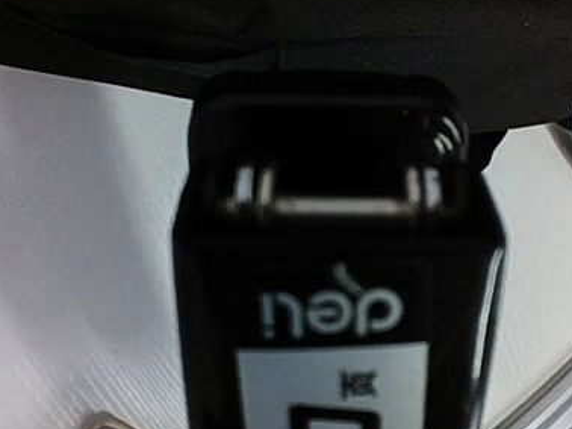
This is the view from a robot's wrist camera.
- What is the distance between the surface at x=486, y=81 and the surface at x=382, y=273, measured point to point?
- approximately 173 mm
- Now determine: the surface at x=385, y=134 or the surface at x=507, y=70, which is farther from the camera?
- the surface at x=507, y=70
- Can you estimate how far the surface at x=161, y=117 is from the surface at x=357, y=209?
- approximately 182 mm
- Quick sanity check: the surface at x=382, y=273 more than 110 mm out from the camera? (yes/no)
- no
- Ranking the surface at x=143, y=259 and the surface at x=357, y=209 by distance from the camera, which comes out farther?
- the surface at x=143, y=259
- Tell me the distance from the viewpoint to the surface at x=486, y=81.
- approximately 194 mm
